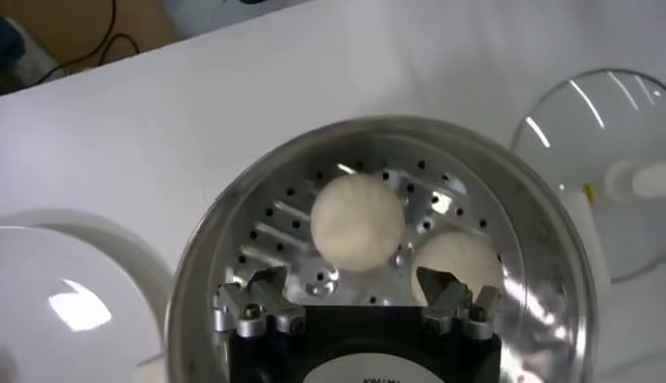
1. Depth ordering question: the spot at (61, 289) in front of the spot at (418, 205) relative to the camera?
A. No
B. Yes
A
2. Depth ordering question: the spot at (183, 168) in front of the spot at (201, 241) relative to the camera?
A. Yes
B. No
B
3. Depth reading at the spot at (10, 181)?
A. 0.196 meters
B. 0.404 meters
B
